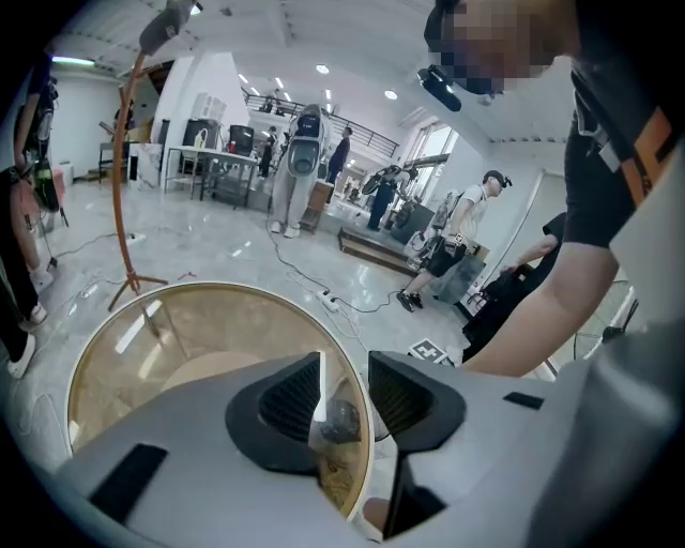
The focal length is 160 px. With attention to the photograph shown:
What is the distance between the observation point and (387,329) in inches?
46.84

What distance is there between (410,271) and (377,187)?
5.085ft

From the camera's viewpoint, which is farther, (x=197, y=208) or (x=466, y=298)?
(x=466, y=298)

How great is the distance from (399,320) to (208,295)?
1358 millimetres

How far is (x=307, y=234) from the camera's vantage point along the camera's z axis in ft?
7.41

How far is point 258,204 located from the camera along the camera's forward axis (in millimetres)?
2395

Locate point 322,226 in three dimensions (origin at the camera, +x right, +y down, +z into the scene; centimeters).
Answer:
(-33.3, -75.1, 264.6)

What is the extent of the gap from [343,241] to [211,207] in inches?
79.19

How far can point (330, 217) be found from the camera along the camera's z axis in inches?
102.27

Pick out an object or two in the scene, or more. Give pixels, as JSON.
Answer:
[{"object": "glass table", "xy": [213, 291]}]

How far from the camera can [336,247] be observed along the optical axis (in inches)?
89.42

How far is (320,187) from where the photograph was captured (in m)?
2.01

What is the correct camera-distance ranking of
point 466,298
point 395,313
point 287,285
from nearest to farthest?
point 287,285 < point 395,313 < point 466,298

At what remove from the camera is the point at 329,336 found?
396mm

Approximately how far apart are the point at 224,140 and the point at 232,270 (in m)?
3.29

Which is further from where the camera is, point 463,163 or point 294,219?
point 463,163

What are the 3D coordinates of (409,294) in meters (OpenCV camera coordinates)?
(0.738, 0.265, 1.691)

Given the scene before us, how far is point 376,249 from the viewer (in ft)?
8.14
